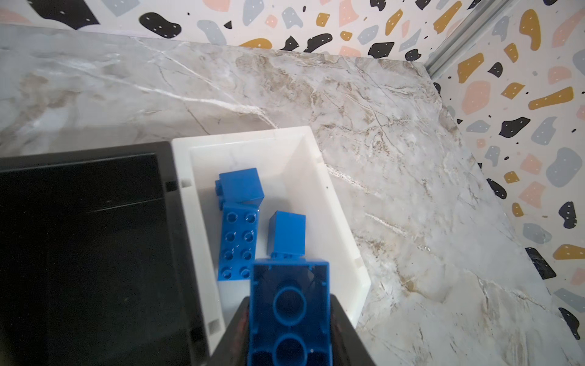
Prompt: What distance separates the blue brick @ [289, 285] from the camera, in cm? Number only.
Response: 7.8

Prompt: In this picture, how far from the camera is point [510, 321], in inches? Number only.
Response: 11.6

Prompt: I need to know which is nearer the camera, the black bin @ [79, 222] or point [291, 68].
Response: black bin @ [79, 222]

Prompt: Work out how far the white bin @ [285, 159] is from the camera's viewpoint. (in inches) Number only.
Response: 8.7

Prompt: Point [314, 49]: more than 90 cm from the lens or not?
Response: No.

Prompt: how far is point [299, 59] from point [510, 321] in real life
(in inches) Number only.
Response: 19.2

